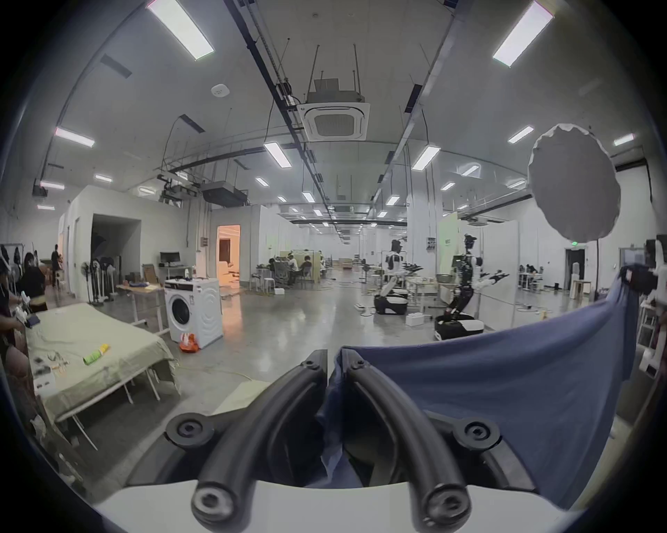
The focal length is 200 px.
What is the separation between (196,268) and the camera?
21.224ft

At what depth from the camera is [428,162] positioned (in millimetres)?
3911

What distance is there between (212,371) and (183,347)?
0.614 metres

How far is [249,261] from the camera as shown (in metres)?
7.128

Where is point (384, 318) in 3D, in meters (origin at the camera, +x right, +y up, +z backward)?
(1.035, -1.032, -3.858)

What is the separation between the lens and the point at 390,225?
320.94 inches

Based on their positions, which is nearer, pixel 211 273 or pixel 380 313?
pixel 380 313

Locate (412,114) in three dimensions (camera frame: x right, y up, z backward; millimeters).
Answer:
(1700, 3305, -3193)

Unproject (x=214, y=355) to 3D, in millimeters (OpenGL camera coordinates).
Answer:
(-1443, -1068, -1970)

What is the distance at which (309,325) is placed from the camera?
3.399 meters

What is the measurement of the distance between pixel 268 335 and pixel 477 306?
375.8cm

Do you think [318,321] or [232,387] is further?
[318,321]

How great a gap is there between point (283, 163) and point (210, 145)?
3.944 meters

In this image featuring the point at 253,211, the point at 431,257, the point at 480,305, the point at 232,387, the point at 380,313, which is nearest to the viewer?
the point at 232,387

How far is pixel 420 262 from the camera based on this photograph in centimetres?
598.0

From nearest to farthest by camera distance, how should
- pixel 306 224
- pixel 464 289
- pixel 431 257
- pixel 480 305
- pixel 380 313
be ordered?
pixel 464 289 < pixel 480 305 < pixel 380 313 < pixel 431 257 < pixel 306 224

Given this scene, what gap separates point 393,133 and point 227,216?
273.36 inches

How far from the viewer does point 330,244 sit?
8.621 m

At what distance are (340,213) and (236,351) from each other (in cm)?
802.8

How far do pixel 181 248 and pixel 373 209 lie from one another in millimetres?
8358

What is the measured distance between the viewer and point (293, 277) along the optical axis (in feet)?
23.632

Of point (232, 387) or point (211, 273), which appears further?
point (211, 273)

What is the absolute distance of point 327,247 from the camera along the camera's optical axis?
339.45 inches
